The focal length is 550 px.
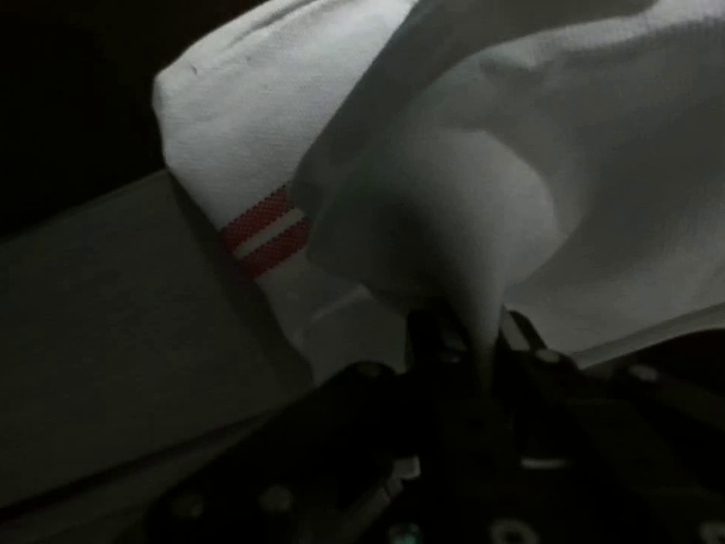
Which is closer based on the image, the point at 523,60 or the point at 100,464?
the point at 523,60

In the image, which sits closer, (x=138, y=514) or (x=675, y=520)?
(x=675, y=520)

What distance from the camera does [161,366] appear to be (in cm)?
24.2

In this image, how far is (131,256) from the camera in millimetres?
225

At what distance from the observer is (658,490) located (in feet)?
0.268

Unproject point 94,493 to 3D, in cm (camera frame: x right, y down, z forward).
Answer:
(-12.9, 10.7, 26.7)

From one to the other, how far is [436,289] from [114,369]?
0.161 meters

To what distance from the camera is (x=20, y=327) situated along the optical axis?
234 mm

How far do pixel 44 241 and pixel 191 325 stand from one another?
66mm

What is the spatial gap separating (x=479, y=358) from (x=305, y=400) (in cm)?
5.4

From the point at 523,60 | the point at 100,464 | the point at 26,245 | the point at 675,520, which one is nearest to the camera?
the point at 675,520

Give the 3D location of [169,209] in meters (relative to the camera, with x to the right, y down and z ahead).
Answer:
(-0.076, -0.025, 0.219)

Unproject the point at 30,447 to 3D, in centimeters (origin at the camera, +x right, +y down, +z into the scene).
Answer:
(-15.4, 8.1, 25.6)

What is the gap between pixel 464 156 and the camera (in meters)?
0.140

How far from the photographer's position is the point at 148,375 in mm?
244

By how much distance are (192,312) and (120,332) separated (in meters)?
0.033

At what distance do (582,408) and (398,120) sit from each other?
0.276 ft

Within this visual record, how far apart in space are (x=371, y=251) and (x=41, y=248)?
5.75 inches

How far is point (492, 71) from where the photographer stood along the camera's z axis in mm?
138

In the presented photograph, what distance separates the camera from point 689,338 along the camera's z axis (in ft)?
0.825

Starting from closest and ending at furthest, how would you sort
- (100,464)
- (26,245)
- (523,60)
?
(523,60), (26,245), (100,464)

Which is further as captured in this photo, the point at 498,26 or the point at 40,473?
the point at 40,473

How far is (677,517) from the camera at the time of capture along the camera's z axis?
0.075 m
